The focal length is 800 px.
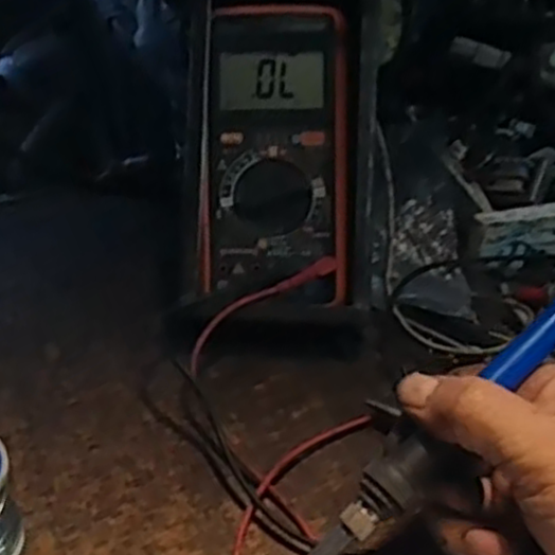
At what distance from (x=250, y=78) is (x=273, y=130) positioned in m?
0.033

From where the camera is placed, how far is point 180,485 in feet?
1.282

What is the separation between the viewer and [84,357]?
461mm

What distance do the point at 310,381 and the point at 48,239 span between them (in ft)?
0.755

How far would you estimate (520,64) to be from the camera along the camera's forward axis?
594 millimetres

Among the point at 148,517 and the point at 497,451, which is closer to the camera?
the point at 497,451

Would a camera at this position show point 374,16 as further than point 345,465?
Yes

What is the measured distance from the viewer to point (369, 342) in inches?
19.06

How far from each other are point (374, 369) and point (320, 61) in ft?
0.593

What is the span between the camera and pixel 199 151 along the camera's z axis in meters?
0.463

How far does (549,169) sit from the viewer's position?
0.558 meters

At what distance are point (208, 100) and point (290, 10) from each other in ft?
0.245

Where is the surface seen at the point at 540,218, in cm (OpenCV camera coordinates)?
(16.7, -3.7, 52.9)

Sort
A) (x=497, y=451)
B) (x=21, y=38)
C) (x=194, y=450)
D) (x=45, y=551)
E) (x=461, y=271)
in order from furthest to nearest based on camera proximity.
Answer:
(x=21, y=38), (x=461, y=271), (x=194, y=450), (x=45, y=551), (x=497, y=451)

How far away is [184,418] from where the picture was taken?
427 mm

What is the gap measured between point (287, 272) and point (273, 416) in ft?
0.277

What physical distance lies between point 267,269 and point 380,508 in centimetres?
19.8

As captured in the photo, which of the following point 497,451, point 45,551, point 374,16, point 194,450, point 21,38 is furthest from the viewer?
point 21,38

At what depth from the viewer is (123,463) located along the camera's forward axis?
40.0 centimetres

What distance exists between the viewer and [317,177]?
472 mm

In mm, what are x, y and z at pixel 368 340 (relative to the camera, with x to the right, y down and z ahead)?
(54, 38, 485)

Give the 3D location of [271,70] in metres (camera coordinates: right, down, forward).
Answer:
(-0.004, -0.120, 0.474)

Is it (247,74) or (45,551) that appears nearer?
(45,551)
